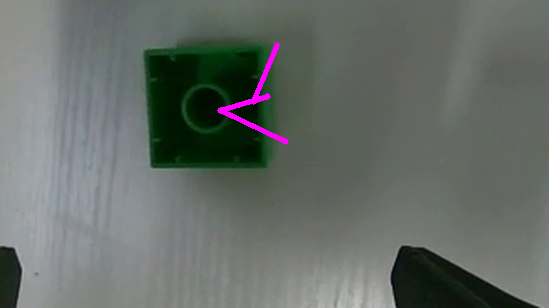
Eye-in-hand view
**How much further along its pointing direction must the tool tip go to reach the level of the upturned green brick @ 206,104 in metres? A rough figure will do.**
0.05

